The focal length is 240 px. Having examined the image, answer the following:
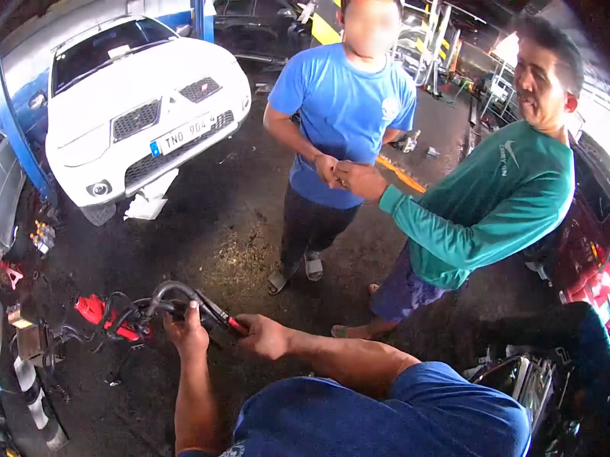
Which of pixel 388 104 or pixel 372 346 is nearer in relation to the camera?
pixel 372 346

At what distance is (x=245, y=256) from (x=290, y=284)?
0.374 m

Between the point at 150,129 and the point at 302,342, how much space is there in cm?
137.6

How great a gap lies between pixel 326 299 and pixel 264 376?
1.298m

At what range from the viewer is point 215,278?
1458 millimetres

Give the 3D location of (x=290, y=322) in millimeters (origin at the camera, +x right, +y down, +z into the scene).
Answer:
(-89, 628, 1474)

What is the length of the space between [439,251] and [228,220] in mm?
1574

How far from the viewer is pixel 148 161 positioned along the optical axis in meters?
1.143

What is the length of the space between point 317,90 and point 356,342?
665 mm

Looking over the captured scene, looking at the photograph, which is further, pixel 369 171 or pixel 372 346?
pixel 369 171

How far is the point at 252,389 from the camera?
1.050ft

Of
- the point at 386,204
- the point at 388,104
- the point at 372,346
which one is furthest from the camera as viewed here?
the point at 388,104

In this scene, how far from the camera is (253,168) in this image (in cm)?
225.9

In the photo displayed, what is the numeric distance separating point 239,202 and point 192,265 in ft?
2.188

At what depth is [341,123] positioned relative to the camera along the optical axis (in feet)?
2.264

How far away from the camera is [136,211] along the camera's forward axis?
5.472ft

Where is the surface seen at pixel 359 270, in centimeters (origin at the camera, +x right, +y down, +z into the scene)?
(40.2, 30.8, 167.8)

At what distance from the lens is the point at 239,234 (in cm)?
171.9

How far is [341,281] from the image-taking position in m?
1.631

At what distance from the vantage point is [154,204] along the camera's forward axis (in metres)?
1.735

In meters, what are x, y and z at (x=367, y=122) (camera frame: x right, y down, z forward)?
(0.204, -0.342, 0.685)

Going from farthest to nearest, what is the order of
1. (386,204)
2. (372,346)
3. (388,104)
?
(388,104), (386,204), (372,346)
